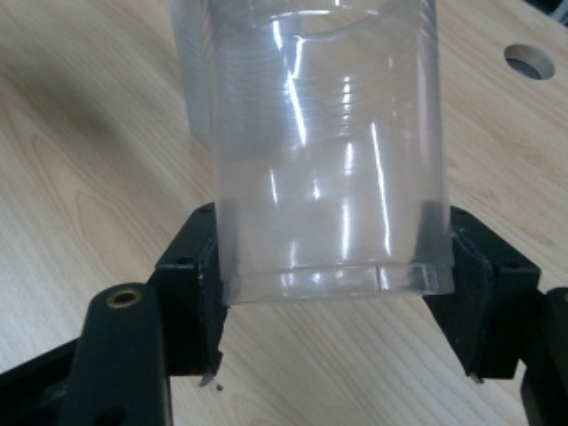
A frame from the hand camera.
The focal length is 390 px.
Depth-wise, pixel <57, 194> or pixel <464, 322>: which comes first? pixel <464, 322>
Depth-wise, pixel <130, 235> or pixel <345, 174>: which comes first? pixel <345, 174>
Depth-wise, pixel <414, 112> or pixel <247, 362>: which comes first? pixel <414, 112>
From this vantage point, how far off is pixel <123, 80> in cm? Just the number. 29.7
